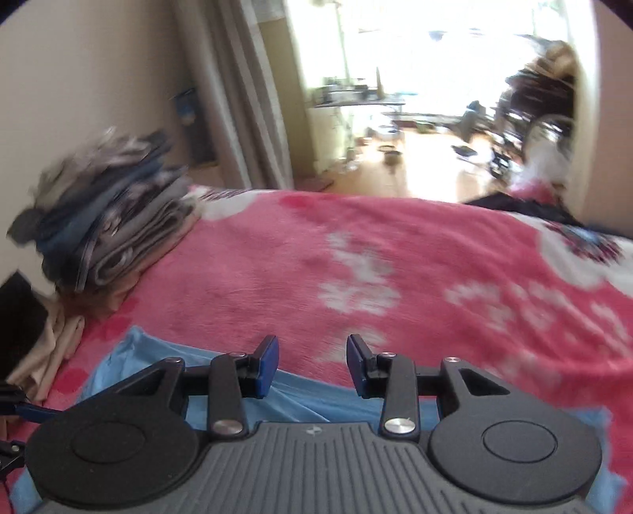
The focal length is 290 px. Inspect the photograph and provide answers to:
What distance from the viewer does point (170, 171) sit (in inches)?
15.21

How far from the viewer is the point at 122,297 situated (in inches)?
12.79

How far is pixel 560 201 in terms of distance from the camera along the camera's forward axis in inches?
42.97

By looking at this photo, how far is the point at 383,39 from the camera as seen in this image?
1896 millimetres

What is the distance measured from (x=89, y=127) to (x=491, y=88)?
2736mm

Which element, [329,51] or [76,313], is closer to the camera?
[76,313]

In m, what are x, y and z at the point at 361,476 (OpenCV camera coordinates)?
(0.008, 0.039, 0.046)

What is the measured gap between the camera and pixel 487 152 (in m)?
1.56

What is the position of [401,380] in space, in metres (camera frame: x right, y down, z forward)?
(0.025, 0.031, 0.079)

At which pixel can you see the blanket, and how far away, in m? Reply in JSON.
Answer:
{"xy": [395, 276], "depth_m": 0.271}

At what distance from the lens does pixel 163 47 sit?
0.93 m

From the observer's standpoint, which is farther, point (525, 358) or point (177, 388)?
point (525, 358)

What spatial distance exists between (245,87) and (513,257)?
1289mm

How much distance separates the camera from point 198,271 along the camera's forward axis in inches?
13.12

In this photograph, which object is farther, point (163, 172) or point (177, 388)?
point (163, 172)

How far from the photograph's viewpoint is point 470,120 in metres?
1.48

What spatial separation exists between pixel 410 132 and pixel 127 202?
2544mm

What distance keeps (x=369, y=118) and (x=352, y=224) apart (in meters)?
2.33
